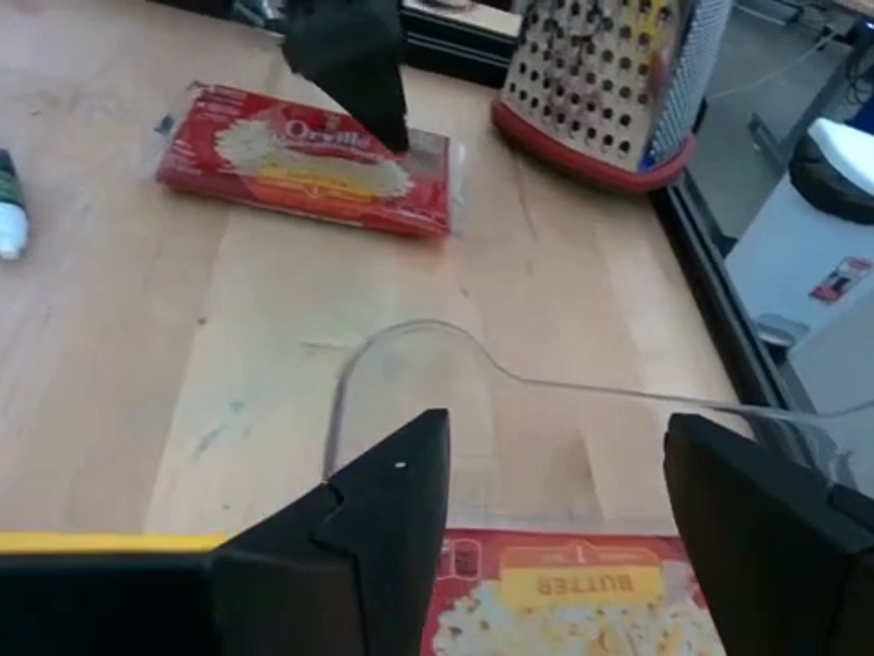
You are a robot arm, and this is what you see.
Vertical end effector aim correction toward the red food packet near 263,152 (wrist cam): up
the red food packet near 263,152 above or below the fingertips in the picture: above
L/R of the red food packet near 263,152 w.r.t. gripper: left
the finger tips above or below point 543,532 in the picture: above
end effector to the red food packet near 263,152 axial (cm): 25.3
